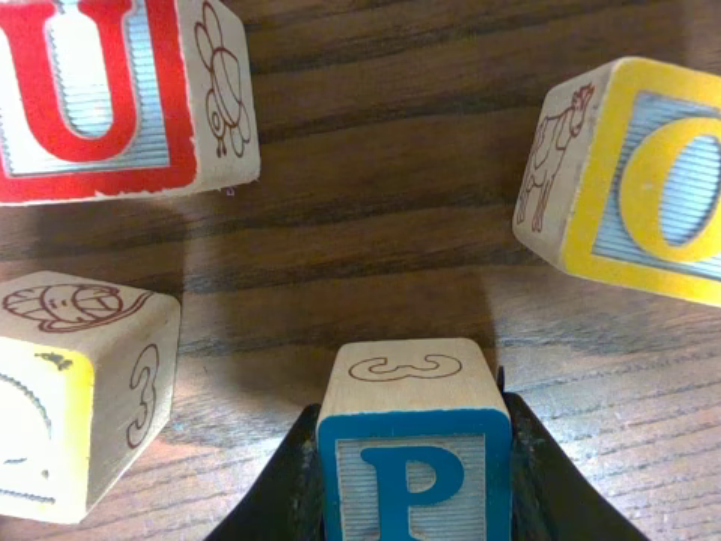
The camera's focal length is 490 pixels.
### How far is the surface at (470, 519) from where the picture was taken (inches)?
About 3.0 in

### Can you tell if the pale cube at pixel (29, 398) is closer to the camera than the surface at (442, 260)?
Yes

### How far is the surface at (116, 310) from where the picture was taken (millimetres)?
About 91 mm

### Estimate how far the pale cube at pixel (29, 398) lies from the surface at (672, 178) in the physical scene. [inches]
About 3.8 in

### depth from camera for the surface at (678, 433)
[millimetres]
About 102 mm

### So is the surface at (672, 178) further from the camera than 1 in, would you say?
Yes

